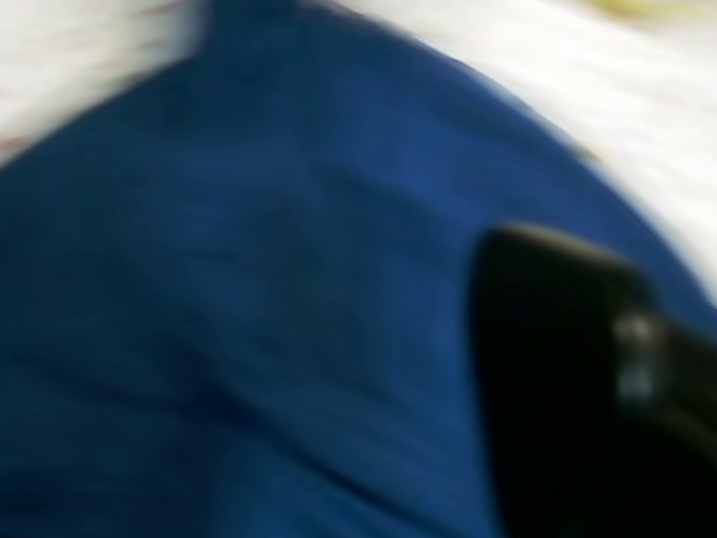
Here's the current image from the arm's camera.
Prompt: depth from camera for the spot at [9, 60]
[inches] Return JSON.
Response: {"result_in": 14.5}

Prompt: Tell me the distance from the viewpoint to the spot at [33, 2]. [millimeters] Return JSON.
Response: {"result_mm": 393}

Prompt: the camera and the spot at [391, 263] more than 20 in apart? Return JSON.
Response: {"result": false}

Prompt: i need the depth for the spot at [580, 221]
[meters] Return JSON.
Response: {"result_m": 0.350}

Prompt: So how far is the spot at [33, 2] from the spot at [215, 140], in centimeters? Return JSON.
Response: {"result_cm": 13.6}

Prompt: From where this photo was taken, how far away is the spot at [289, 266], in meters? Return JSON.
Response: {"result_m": 0.321}

